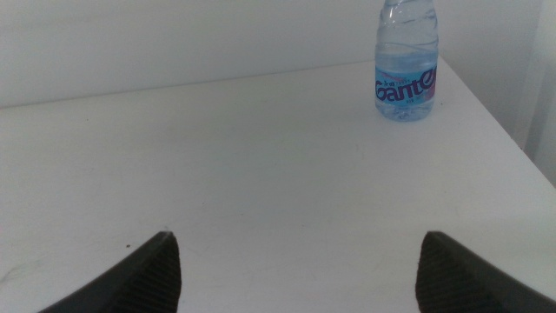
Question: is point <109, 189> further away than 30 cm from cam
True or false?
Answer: True

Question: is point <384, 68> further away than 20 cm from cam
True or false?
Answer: True

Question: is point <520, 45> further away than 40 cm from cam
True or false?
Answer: True

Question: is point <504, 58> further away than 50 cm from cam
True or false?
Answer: True

